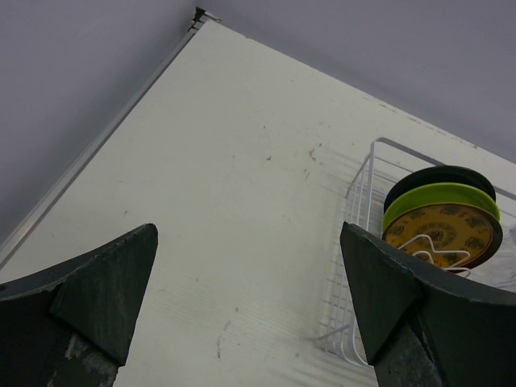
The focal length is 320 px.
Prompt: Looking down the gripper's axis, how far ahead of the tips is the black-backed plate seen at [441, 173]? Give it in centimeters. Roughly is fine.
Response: 22

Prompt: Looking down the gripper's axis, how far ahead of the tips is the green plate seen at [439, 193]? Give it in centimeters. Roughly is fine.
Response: 19

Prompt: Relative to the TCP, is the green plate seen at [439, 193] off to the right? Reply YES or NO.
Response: YES

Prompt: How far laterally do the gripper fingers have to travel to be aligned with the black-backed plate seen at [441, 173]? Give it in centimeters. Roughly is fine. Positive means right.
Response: +25

